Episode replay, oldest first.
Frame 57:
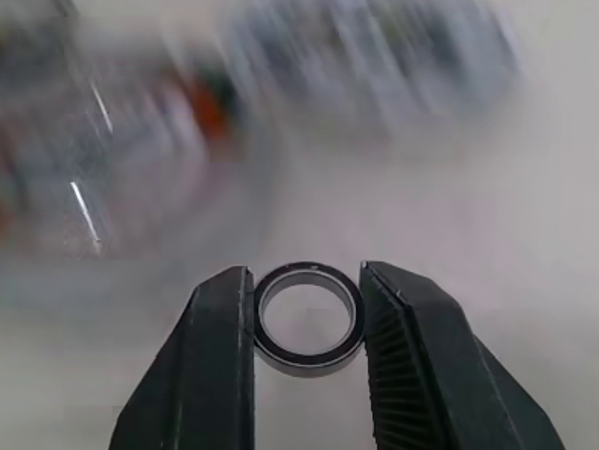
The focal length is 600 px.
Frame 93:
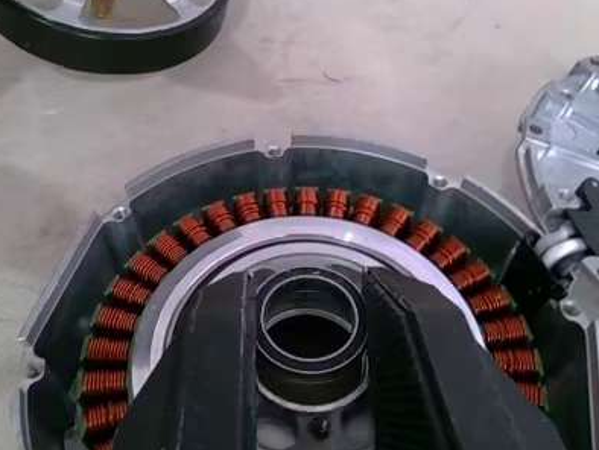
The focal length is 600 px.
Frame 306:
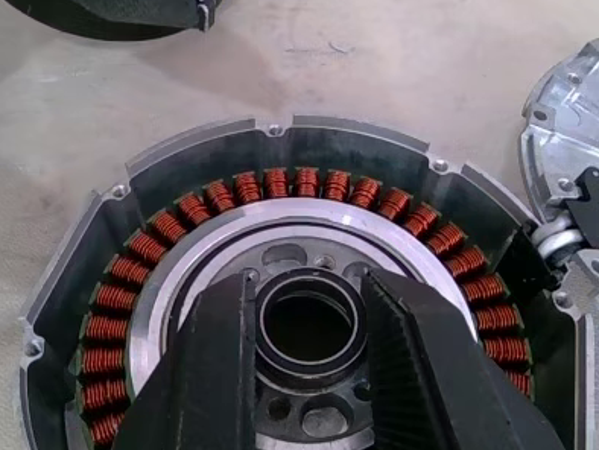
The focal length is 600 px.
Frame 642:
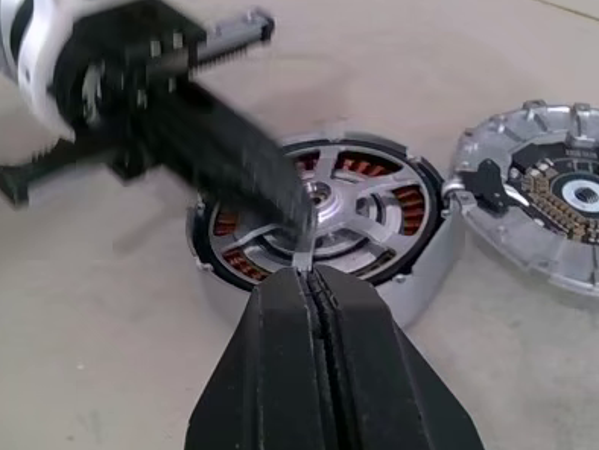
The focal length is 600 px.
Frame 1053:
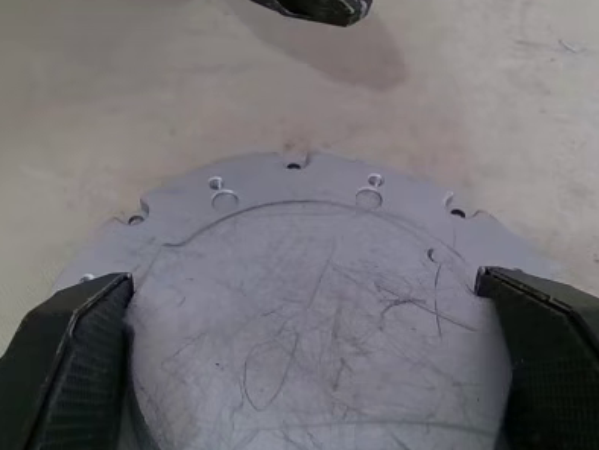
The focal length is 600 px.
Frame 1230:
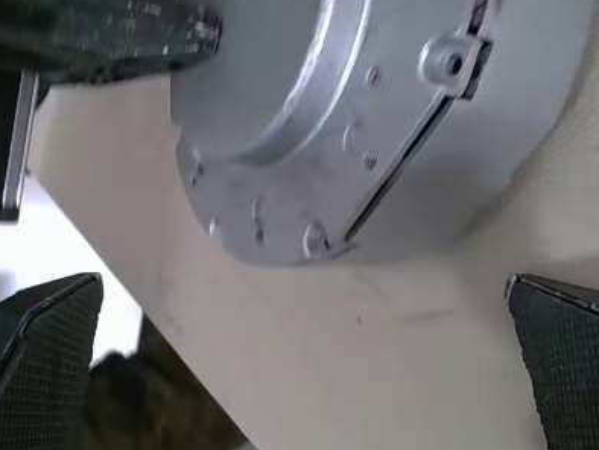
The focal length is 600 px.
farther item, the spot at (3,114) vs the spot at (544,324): spot at (3,114)
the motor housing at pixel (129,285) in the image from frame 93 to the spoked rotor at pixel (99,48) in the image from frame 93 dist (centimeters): 9.0
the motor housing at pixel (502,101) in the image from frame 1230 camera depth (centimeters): 9.6
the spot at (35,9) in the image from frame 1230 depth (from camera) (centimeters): 12.5
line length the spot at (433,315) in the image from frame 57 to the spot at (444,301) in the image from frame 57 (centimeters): 0.5
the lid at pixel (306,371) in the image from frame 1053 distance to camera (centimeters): 9.0
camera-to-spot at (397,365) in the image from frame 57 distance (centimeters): 7.7
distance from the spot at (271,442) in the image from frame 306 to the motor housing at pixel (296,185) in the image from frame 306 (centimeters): 5.6
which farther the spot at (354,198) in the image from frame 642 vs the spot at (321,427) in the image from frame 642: spot at (354,198) in the image from frame 642
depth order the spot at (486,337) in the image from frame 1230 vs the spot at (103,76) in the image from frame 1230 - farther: spot at (103,76) in the image from frame 1230
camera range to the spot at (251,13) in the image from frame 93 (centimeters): 20.8
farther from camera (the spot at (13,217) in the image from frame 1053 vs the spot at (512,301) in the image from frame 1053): spot at (13,217) in the image from frame 1053
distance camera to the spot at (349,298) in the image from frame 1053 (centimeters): 9.8
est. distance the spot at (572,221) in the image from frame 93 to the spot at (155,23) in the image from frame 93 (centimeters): 13.6
